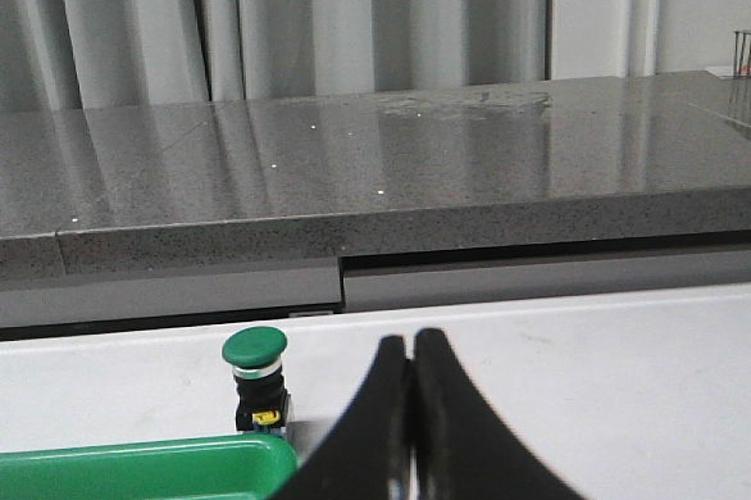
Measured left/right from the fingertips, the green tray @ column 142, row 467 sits 15.8 centimetres to the left.
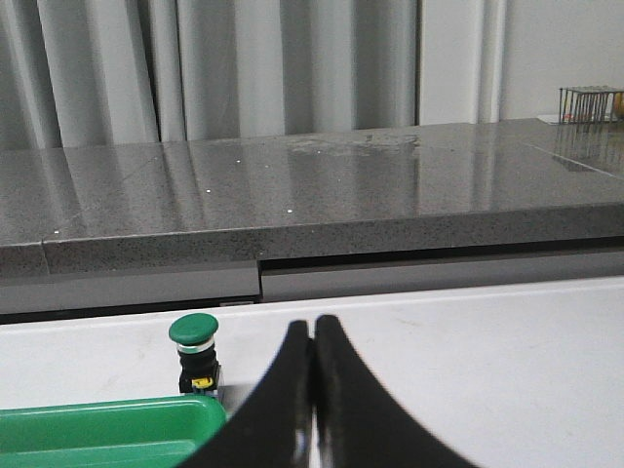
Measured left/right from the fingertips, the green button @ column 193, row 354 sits 9.4 centimetres to the left.
